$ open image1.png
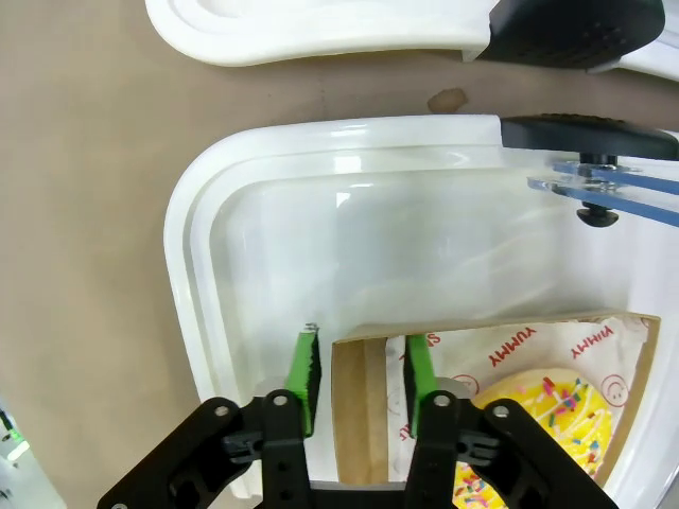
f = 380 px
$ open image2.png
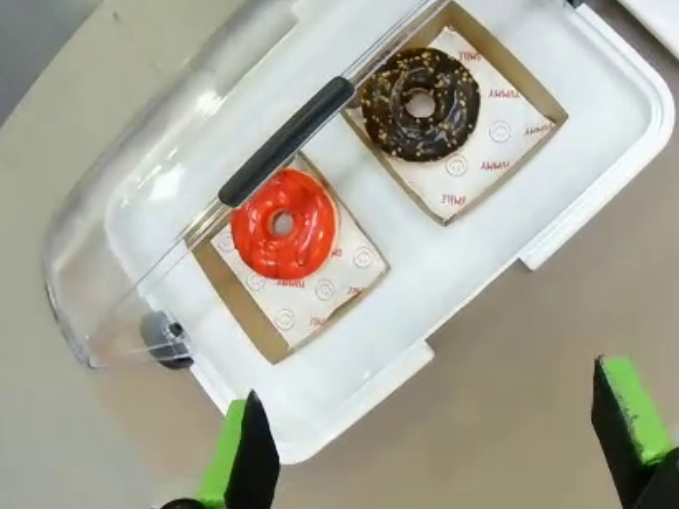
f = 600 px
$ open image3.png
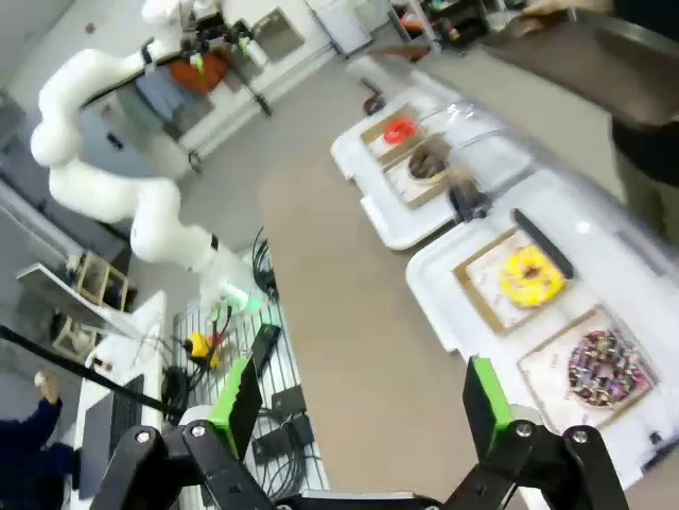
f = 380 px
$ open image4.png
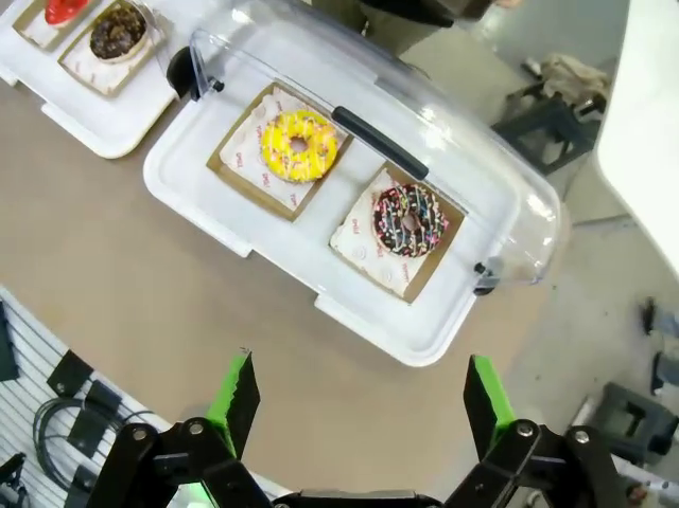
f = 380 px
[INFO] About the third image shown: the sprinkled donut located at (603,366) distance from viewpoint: 352 millimeters
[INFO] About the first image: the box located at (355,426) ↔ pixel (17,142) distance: 246 millimeters
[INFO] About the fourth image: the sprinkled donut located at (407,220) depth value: 480 millimeters
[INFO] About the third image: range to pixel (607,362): 352 millimeters
